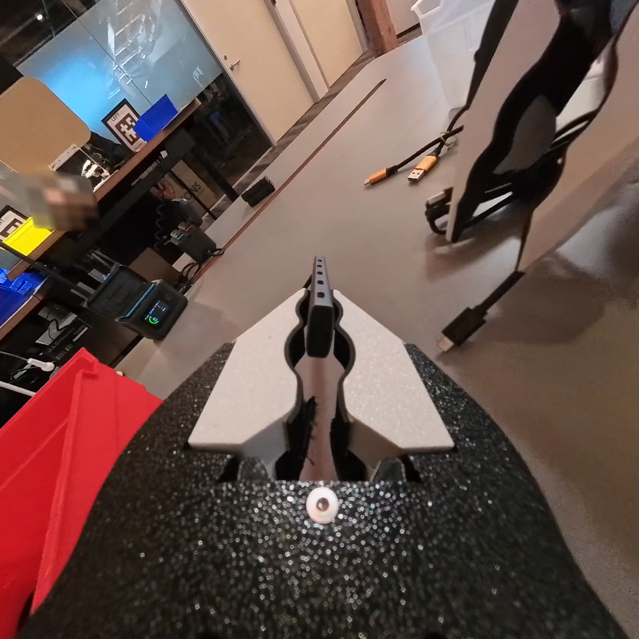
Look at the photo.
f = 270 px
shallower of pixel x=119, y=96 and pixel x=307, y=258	pixel x=307, y=258
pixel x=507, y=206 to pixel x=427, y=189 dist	82 mm
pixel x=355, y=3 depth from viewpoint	3658 mm
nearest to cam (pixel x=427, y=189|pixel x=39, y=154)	pixel x=427, y=189
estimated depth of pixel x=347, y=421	71 mm
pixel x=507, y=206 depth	196 mm
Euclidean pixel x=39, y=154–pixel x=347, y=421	1731 mm
